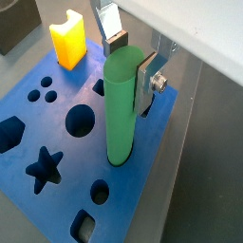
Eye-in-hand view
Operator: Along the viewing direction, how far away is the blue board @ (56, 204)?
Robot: 6.7 inches
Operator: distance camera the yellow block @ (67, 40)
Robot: 8.9 inches
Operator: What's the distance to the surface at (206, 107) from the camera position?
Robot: 11.3 inches
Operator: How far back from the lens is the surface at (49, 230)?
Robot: 6.3 inches
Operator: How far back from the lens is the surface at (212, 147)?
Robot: 8.8 inches
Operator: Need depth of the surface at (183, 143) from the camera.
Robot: 10.6 inches
